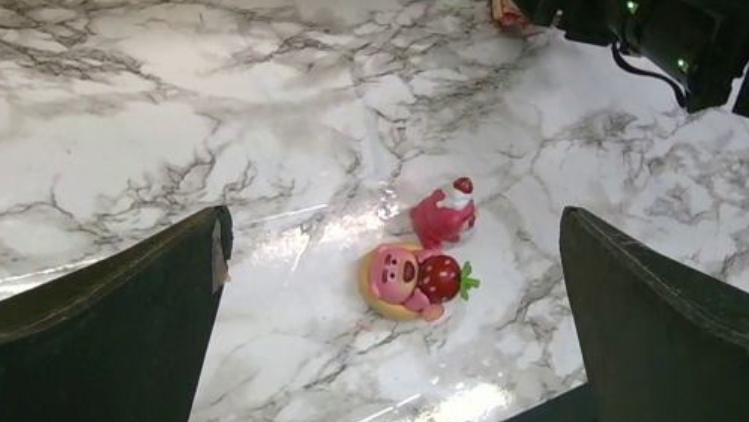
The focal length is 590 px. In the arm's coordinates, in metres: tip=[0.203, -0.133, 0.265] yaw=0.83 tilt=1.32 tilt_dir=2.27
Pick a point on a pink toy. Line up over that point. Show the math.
Pink toy: at (442, 218)
Spot straight below the gripper: (228, 329)
Error right in the picture ≈ 0.126 m
Error up in the picture ≈ 0.074 m
Picture right, in the arm's axes = (cos(yaw), sin(yaw)) = (cos(0.83), sin(0.83)) = (0.675, 0.738)
Picture up, in the arm's axes = (-sin(yaw), cos(yaw)) = (-0.738, 0.675)
Move = error right * picture right + error up * picture up = 0.126 * (0.675, 0.738) + 0.074 * (-0.738, 0.675) = (0.030, 0.143) m
New position = tip + move = (0.203, -0.133) + (0.030, 0.143) = (0.233, 0.010) m
Distance to move = sqrt(0.030^2 + 0.143^2) = 0.146 m
Lined up before the move (within 0.02 m)? 0.146 >= 0.02, so no
